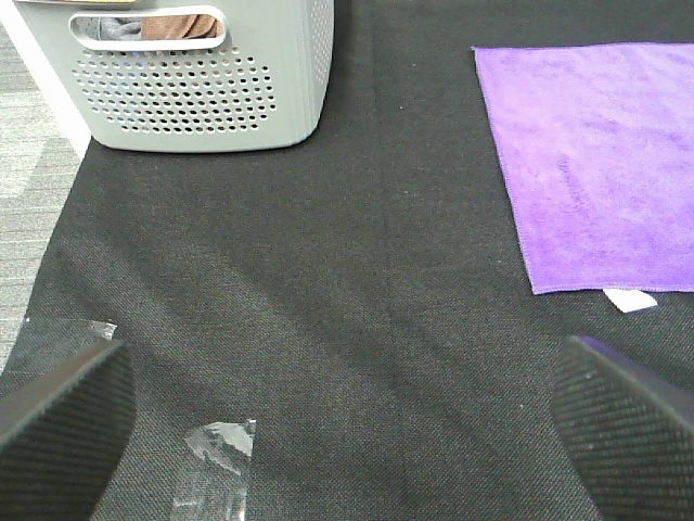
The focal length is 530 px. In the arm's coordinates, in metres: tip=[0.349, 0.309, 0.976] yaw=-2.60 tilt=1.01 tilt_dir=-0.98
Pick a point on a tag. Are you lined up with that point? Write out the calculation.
Tag: pixel (630, 300)
Going straight down, the gripper lands: below the picture
Gap right in the picture ≈ 0.203 m
Gap up in the picture ≈ 0.159 m
Picture right, in the arm's axes = (cos(yaw), sin(yaw)) = (cos(-2.60), sin(-2.60)) = (-0.857, -0.516)
Picture up, in the arm's axes = (-sin(yaw), cos(yaw)) = (0.516, -0.857)
Move = gap right × picture right + gap up × picture up = 0.203 × (-0.857, -0.516) + 0.159 × (0.516, -0.857) = (-0.092, -0.241) m
New position = tip + move = (0.349, 0.309) + (-0.092, -0.241) = (0.257, 0.068) m
Distance to move = √((-0.092)² + (-0.241)²) = 0.258 m
Lined up (within 0.02 m)? 0.258 ≥ 0.02, so no
